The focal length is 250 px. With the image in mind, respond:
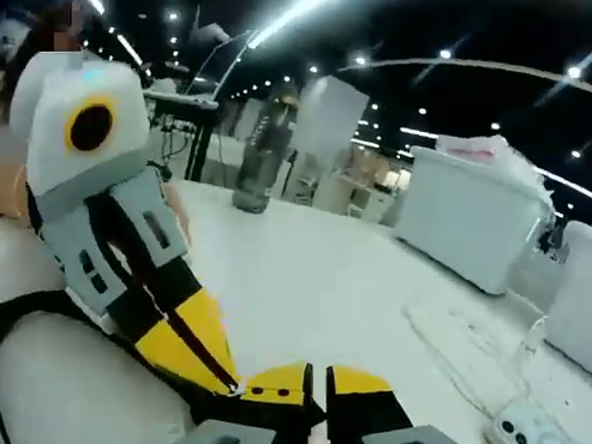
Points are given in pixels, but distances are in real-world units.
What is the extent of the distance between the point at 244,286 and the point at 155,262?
0.418 feet

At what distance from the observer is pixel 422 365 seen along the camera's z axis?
183mm

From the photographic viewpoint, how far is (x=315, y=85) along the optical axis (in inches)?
187.23

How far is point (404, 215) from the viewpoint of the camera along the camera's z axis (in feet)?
2.318

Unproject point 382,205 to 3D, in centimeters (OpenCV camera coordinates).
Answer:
(102.5, -20.3, 290.4)

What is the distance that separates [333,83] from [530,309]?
5.270 m

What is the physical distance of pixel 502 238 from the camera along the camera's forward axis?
42.9 centimetres

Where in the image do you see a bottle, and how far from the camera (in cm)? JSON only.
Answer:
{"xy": [256, 165], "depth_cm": 44.6}

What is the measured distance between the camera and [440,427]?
0.111 meters

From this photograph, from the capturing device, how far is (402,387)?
0.501 feet

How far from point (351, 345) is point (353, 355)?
1.3 centimetres

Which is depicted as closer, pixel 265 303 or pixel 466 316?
pixel 265 303

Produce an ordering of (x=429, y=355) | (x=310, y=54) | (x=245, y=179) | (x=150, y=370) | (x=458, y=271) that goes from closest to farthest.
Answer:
1. (x=150, y=370)
2. (x=429, y=355)
3. (x=245, y=179)
4. (x=458, y=271)
5. (x=310, y=54)

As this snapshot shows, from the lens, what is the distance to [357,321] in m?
0.234

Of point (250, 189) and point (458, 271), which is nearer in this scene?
point (250, 189)

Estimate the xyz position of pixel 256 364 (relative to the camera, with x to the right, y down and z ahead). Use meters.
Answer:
(-0.029, 0.093, 0.148)

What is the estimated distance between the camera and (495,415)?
0.108 metres

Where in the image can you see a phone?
(536,439)

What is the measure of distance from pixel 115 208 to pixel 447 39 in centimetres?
354.0
